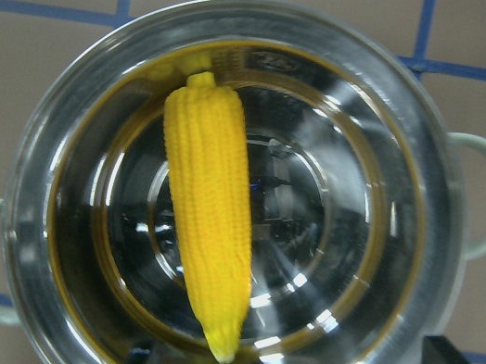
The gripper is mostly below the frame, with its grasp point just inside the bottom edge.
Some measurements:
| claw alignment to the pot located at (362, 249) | right: 0.06 meters, then up: 0.01 meters |
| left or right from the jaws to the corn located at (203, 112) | left |
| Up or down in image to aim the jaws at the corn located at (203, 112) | up |
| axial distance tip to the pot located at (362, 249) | 0.13 meters |
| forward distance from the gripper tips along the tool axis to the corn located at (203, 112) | 0.10 meters |
